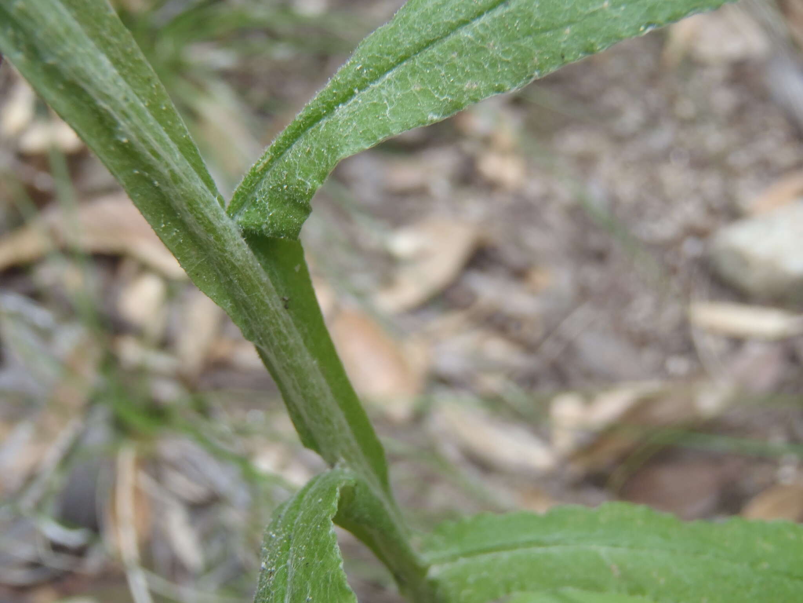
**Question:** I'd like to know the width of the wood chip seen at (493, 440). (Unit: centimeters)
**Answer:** I'd estimate 1.4 centimeters.

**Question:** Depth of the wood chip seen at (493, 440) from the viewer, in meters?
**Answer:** That's 0.328 meters.

